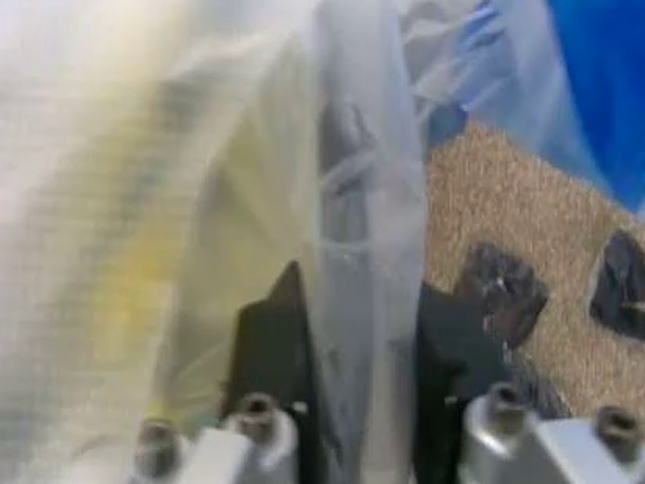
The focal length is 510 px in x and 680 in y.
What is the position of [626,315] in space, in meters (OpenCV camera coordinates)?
(0.206, 0.038, 0.353)

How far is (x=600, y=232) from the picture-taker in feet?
1.237

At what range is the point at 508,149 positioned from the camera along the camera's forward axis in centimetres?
41.0

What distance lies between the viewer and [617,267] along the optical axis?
36.6 centimetres

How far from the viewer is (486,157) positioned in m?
0.410

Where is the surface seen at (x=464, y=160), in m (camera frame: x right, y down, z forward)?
(0.111, -0.048, 0.411)

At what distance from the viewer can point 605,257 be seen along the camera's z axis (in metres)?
0.370

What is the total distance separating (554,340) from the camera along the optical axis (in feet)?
1.157

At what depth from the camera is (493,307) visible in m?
0.366

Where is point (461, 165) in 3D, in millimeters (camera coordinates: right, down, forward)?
(108, -45, 410)

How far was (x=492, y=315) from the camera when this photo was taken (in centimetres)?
36.4

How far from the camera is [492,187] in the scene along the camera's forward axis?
401 mm
